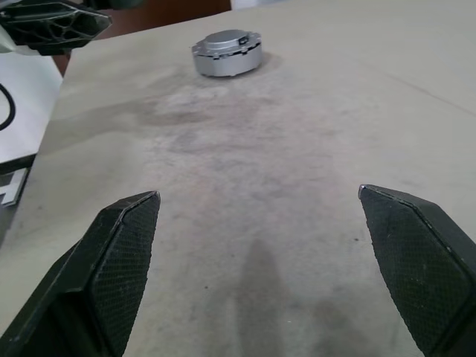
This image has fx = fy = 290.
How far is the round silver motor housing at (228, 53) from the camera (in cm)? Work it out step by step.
Physical size ≈ 9.0 cm
Endpoints: (192, 53), (262, 53)
Size in the image = 262 − 192 = 70 px
Depth = focal length × physical size ÷ size in the image = 290 × 9.0 ÷ 70 = 37.3 cm
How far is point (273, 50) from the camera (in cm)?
42.5
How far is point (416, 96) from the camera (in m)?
0.27
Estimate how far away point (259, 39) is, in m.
0.37
